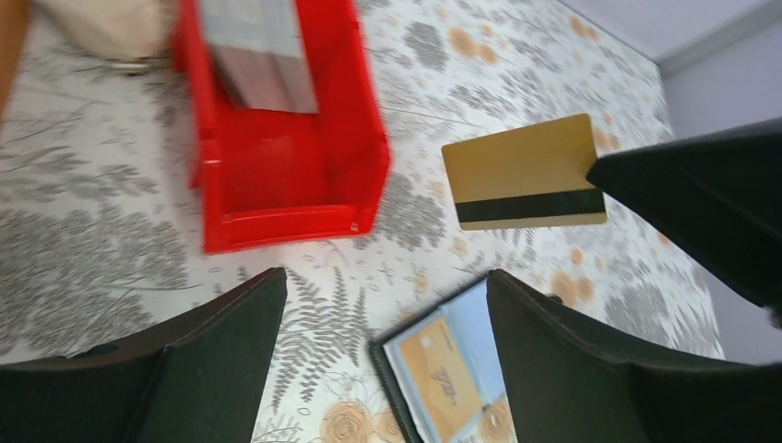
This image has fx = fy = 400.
the card holder at [444, 378] horizontal offset from tool tip (cm): 4 right
side offset from the gripper to the tan credit card at [526, 173] (cm): 7 right
forward distance from the fingertips along the gripper's pointing direction to the card holder at [444, 378] (cm): 3
sensor-to-tan credit card at [526, 173] distance (cm): 20
